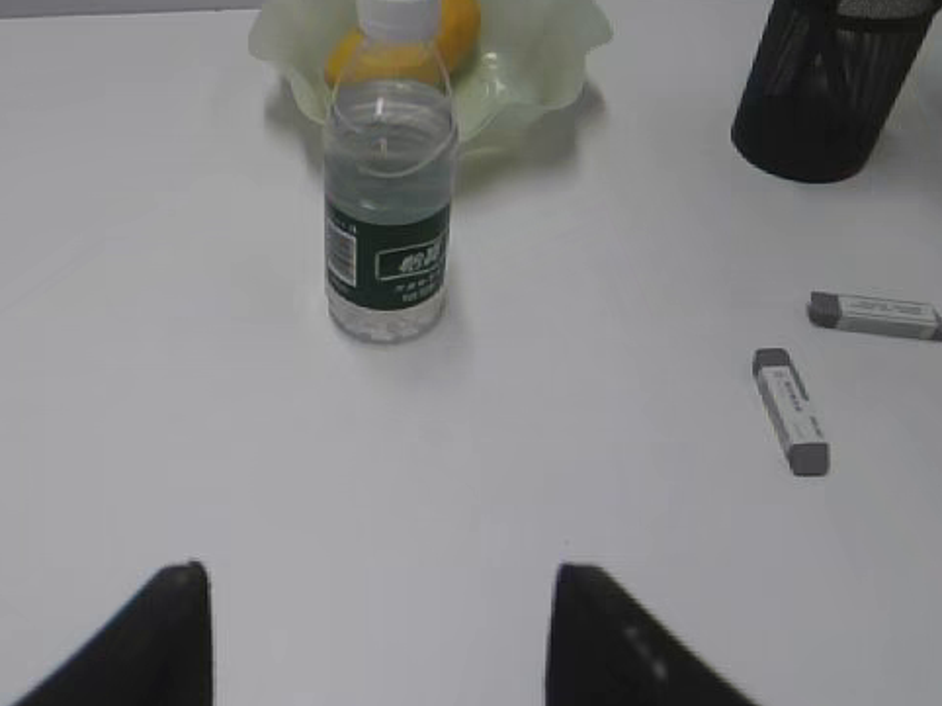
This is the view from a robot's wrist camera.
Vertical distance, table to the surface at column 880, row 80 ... 67 mm.
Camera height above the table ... 348 mm.
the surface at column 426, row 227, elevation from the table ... 71 mm.
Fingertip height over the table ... 234 mm.
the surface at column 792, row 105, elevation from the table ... 46 mm.
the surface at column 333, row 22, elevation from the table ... 31 mm.
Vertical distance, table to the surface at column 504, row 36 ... 21 mm.
